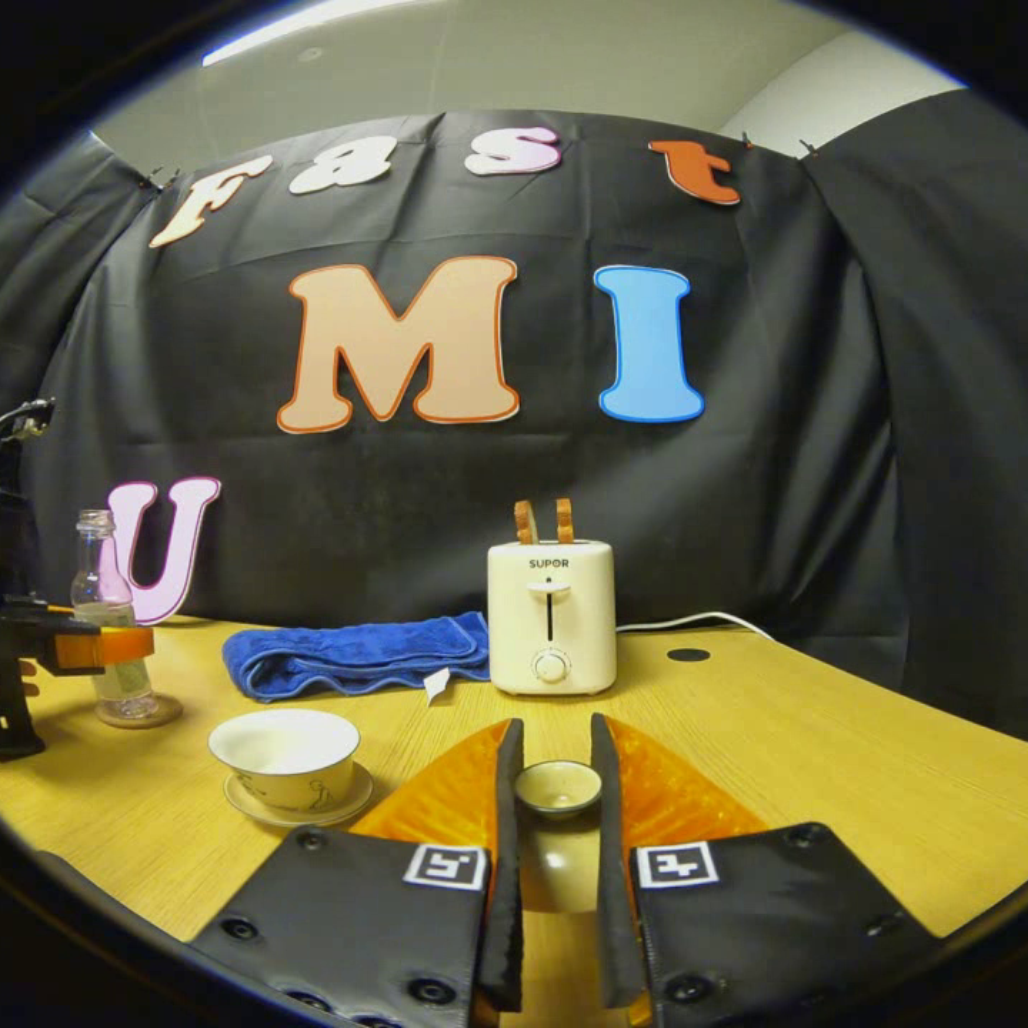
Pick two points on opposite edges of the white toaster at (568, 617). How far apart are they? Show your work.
True size ≈ 14.2 cm
Opposite edges: (487, 620), (614, 616)
Apparent size = √((614 - 487)² + (620 - 616)²) = 127 px
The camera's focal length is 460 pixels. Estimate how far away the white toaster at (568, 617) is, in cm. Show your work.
Distance from the camera = focal length · true size / apparent size = 460 · 14.2 / 127 = 51.4 cm
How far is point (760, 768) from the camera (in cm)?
28.6
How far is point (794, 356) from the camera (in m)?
0.750
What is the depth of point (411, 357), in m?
0.701
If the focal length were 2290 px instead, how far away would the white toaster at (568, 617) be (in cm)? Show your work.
Distance from the camera = focal length · true size / apparent size = 2290 · 14.2 / 127 = 256.0 cm
